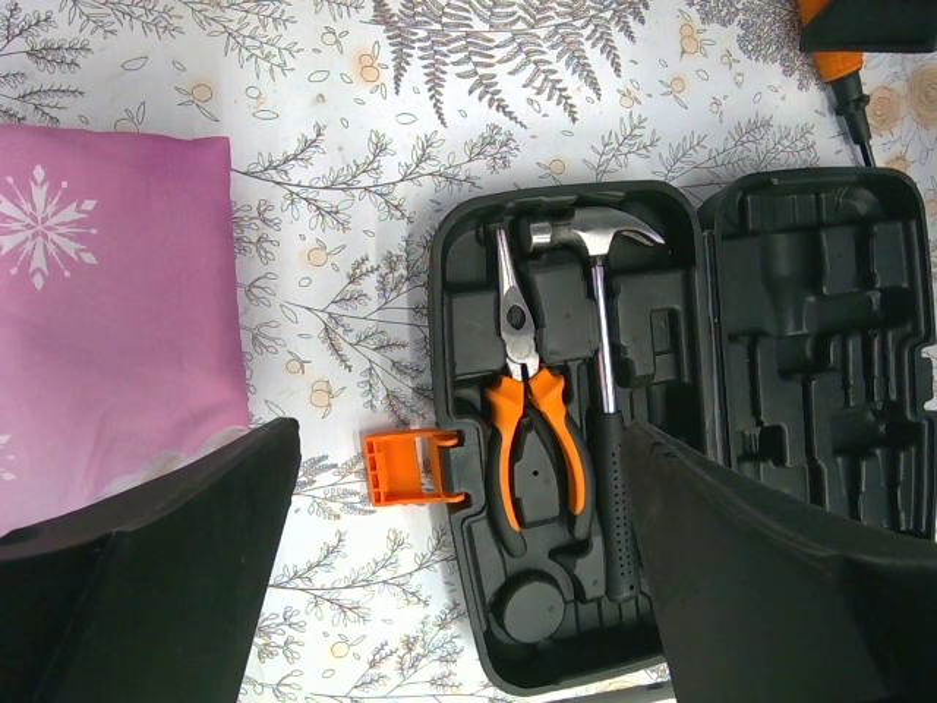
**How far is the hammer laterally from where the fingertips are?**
Right: 6.3cm.

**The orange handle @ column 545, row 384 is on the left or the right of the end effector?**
Right.

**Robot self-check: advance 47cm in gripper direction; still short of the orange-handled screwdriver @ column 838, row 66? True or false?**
False.

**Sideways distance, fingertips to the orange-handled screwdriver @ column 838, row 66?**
Right: 21.7cm.

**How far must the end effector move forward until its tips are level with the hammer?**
Around 15.0cm.

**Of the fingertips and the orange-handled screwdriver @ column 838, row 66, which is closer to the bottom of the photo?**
The fingertips.

